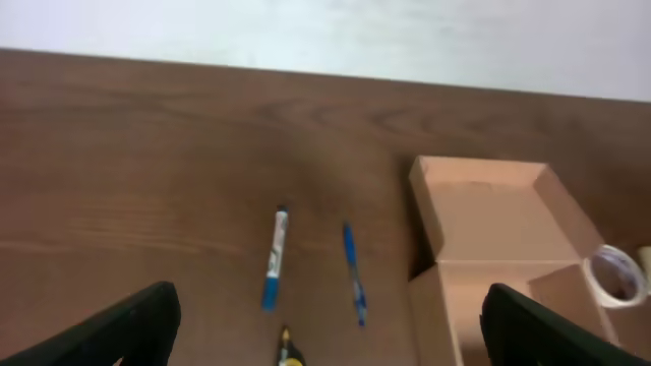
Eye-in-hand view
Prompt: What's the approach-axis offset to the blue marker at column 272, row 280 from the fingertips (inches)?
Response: 10.2

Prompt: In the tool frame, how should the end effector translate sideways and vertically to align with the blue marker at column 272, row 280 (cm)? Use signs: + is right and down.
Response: [-7.2, 22.9]

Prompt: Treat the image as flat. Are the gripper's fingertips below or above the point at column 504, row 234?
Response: below

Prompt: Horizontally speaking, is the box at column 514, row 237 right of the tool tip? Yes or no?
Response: yes

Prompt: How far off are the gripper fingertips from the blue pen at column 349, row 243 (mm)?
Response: 386

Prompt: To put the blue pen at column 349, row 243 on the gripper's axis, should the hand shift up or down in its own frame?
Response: down

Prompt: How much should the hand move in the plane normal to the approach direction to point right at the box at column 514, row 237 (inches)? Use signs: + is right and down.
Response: [9.1, 6.6]

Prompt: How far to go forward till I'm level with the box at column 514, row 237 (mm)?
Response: 267

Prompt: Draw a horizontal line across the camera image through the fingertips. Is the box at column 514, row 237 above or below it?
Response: above

